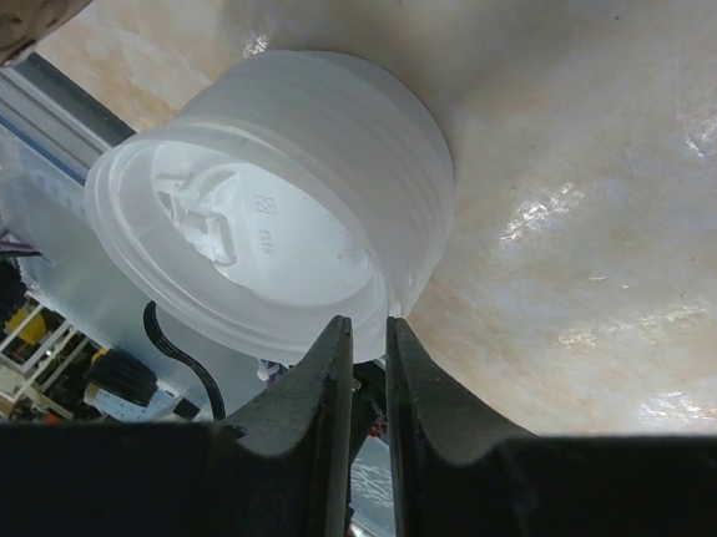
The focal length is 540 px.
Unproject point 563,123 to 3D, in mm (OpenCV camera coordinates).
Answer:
(53, -37, 138)

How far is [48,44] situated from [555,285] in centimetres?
23.5

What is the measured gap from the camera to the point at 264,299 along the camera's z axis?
0.186m

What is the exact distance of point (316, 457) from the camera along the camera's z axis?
0.218ft

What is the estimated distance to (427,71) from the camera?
0.146m

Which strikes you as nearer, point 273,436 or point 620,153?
point 273,436

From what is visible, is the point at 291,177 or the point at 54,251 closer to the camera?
the point at 291,177

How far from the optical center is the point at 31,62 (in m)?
0.271

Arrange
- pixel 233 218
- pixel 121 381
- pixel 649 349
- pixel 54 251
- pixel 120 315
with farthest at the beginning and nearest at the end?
pixel 121 381 > pixel 120 315 > pixel 54 251 > pixel 649 349 > pixel 233 218

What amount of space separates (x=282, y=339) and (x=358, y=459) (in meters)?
0.362

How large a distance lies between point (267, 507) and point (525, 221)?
0.143 m

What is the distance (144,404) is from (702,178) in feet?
2.376

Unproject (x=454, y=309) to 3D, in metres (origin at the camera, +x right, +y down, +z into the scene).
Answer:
(0.042, 0.018, 0.235)

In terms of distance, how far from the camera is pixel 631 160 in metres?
0.136

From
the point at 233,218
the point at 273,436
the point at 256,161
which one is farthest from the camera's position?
the point at 233,218

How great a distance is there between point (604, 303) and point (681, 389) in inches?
2.03

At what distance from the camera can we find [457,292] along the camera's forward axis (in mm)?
224

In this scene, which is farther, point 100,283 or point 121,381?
point 121,381

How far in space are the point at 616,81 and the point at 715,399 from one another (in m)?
0.134

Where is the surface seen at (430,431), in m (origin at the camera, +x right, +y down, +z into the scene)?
(0.010, 0.022, 0.073)

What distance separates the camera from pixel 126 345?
0.664 m

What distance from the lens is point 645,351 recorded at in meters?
0.192

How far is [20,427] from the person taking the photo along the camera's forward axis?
0.034m
